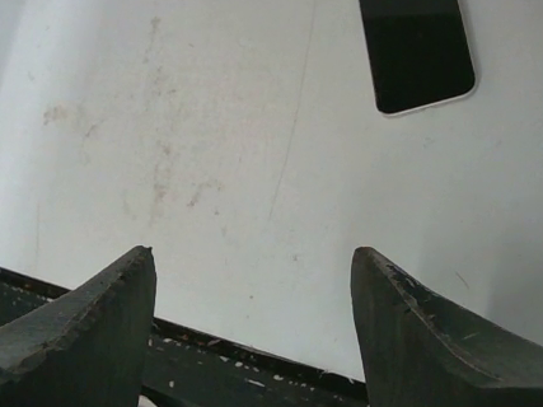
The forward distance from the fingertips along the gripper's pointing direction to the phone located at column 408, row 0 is 29 cm.
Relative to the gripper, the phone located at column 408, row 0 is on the right.
